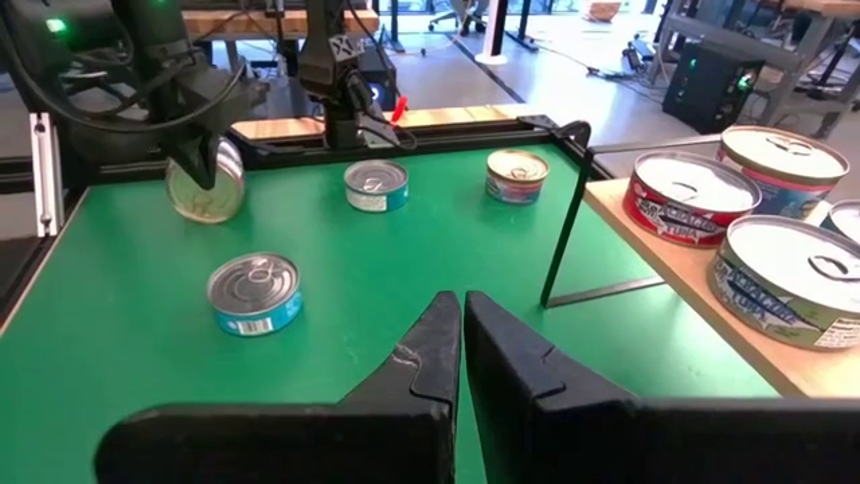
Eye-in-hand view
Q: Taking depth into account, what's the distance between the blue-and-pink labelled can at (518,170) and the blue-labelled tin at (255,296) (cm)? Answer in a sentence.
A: From the blue-and-pink labelled can at (518,170) to the blue-labelled tin at (255,296) it is 37.3 cm.
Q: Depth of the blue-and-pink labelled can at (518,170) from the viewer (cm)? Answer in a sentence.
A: Looking through the camera, the blue-and-pink labelled can at (518,170) is about 60.0 cm away.
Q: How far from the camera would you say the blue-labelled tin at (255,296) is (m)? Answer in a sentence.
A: Seen from the camera, the blue-labelled tin at (255,296) lies at a depth of 0.405 m.
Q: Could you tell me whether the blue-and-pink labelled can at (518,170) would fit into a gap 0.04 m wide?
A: No
